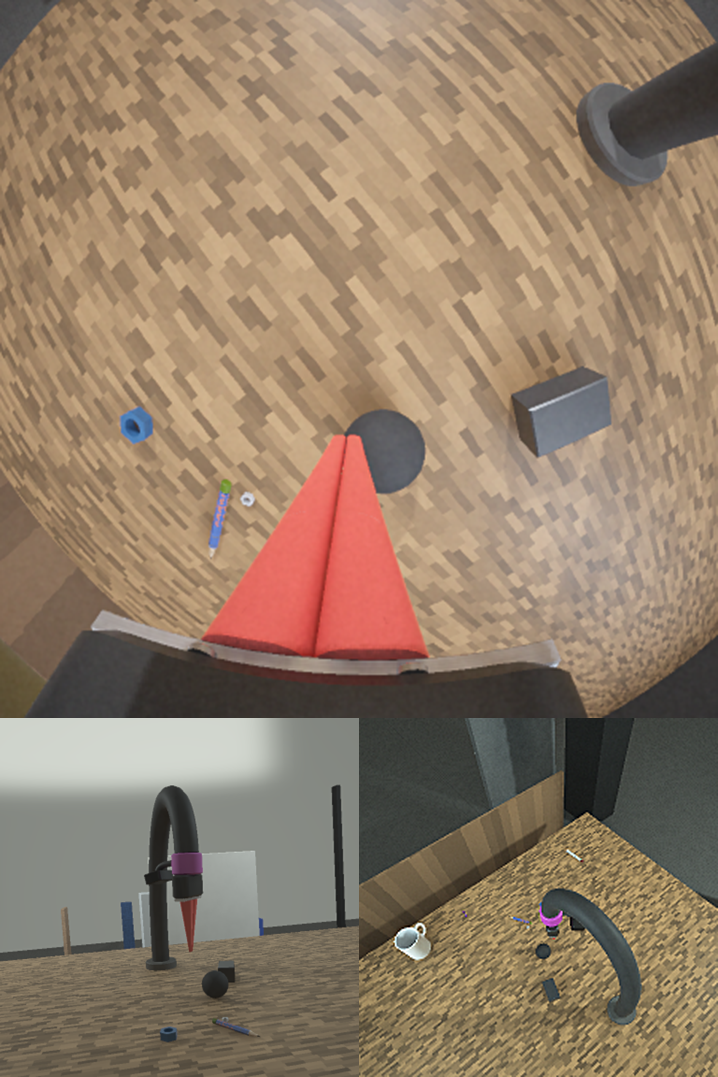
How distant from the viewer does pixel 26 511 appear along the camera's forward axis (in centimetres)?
41.2

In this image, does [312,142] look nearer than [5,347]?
Yes

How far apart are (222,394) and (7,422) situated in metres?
0.310

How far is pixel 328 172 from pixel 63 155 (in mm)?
261

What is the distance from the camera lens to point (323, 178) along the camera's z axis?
0.744 ft

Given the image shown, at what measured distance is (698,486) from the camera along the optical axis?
274mm

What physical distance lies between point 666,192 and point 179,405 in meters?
0.455

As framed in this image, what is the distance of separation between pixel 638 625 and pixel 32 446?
2.795 feet

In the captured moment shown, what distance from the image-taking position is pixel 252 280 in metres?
0.243

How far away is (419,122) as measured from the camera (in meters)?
0.216

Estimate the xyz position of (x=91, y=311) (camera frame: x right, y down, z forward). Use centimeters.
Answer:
(-22.7, -4.1, 24.9)

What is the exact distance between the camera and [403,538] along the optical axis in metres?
0.284

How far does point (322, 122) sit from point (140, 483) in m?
0.338

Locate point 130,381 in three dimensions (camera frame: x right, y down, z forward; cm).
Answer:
(-19.1, 1.8, 26.0)

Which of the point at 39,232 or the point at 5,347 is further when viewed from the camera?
the point at 5,347

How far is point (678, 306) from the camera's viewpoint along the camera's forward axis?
0.773ft

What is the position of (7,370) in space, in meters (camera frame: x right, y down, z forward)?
(-0.383, 0.010, 0.263)

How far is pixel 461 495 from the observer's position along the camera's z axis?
27.4 cm

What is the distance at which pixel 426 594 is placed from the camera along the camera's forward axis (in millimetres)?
299

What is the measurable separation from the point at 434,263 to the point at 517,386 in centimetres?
11.0
